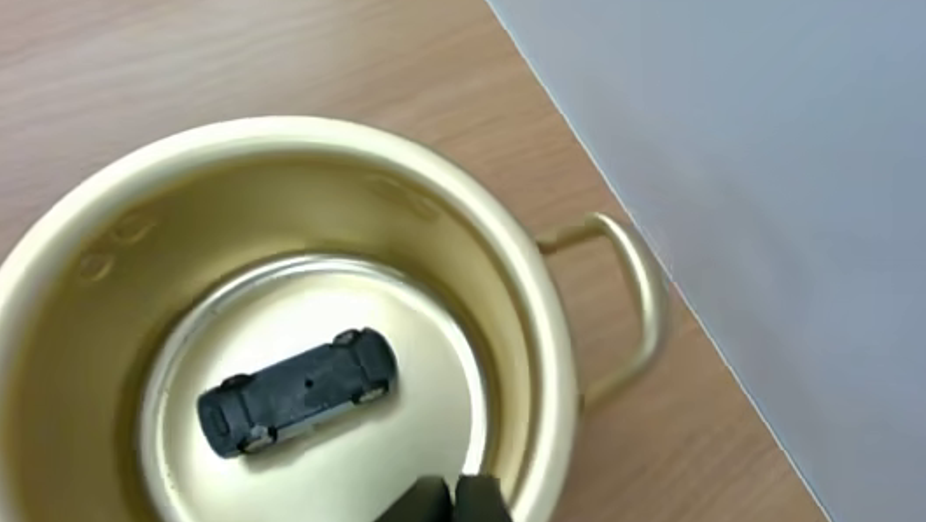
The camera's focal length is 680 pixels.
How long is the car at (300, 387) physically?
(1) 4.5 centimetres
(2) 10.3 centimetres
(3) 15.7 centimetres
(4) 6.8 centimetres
(4) 6.8 centimetres

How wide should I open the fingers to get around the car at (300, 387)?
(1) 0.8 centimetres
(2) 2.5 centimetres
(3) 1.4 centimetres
(2) 2.5 centimetres

